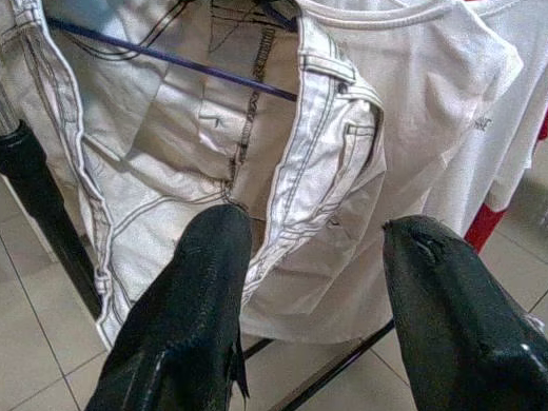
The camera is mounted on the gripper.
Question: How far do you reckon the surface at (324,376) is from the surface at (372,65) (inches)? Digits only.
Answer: 25.8

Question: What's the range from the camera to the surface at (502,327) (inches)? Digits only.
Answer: 2.4

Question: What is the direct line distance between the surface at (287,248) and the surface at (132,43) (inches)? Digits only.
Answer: 7.8

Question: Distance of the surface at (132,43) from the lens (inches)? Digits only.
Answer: 13.0

